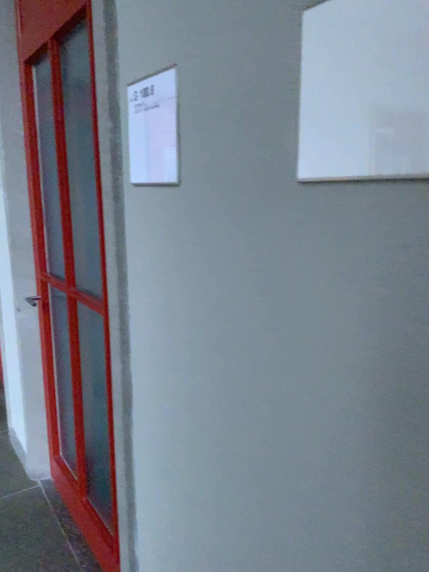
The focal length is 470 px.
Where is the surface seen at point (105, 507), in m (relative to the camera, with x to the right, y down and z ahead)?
(-0.39, 0.81, 1.68)

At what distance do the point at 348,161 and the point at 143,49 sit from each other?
2.02 feet

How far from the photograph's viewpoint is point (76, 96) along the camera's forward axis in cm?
242

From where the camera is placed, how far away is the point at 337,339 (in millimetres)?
615

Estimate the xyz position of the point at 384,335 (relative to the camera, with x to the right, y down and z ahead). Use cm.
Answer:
(20, 6, 55)

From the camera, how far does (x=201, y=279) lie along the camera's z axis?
885mm

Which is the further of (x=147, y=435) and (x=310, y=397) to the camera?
(x=147, y=435)

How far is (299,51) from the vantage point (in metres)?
0.61

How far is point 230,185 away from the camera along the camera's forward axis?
776 millimetres

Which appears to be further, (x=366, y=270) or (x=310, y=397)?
(x=310, y=397)

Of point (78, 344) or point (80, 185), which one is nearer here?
point (78, 344)

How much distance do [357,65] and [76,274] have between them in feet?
5.49

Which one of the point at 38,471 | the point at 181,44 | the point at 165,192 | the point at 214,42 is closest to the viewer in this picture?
the point at 214,42

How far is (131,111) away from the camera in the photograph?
3.47 ft

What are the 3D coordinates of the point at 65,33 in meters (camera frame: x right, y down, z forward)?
(-0.52, -0.87, 1.67)

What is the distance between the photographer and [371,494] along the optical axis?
0.59m

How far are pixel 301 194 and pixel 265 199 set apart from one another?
0.25 feet

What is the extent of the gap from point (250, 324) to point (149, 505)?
68 centimetres

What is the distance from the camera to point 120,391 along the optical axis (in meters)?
1.23

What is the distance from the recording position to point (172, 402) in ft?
3.41

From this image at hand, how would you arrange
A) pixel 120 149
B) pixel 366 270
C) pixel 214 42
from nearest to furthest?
pixel 366 270
pixel 214 42
pixel 120 149

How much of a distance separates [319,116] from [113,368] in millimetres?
858

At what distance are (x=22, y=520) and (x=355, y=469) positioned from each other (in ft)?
6.65
